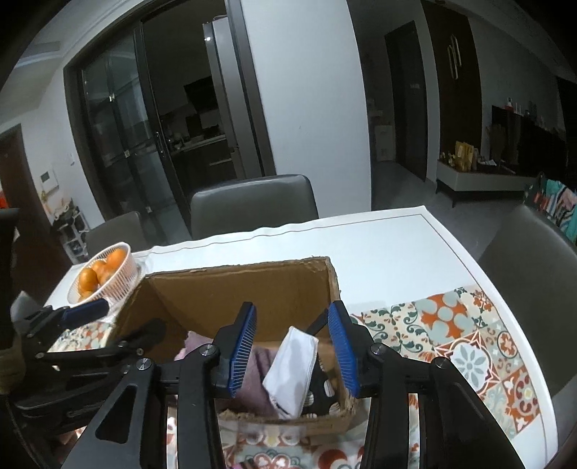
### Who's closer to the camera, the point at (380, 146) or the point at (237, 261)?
The point at (237, 261)

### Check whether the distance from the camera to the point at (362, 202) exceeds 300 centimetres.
No

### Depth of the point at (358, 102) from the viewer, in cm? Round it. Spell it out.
One hundred four centimetres

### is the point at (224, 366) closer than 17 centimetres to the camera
Yes

